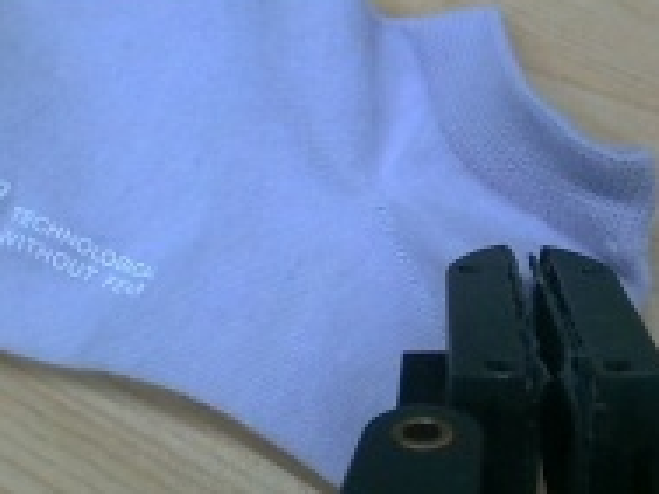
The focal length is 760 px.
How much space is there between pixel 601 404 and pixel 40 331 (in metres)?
0.104

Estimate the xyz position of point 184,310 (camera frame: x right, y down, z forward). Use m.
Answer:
(-0.020, 0.009, 0.115)

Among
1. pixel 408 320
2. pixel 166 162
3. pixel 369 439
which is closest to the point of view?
pixel 369 439

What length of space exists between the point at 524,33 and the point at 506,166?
50mm

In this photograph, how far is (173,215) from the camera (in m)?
0.141

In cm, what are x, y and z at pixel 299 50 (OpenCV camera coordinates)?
(-0.5, -3.7, 14.7)

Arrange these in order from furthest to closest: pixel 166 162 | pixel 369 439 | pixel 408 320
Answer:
1. pixel 166 162
2. pixel 408 320
3. pixel 369 439

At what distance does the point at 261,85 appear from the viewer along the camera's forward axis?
149 millimetres

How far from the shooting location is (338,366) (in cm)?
9.9

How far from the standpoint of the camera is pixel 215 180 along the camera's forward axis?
0.474 ft

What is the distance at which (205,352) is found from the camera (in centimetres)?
11.0

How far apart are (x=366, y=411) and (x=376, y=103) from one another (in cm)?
6.6

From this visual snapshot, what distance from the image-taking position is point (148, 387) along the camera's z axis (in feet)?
0.413

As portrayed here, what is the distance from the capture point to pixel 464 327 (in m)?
0.082

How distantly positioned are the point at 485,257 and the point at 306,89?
61 mm

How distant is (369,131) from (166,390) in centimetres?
5.6

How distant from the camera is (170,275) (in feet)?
0.399

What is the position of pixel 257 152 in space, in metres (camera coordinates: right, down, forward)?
(-0.012, -0.017, 0.144)

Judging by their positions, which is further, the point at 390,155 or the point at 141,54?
the point at 141,54

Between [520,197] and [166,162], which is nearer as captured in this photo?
[520,197]

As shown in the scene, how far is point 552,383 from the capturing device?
7.9cm

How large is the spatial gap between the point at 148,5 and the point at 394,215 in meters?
0.086

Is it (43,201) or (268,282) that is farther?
(43,201)
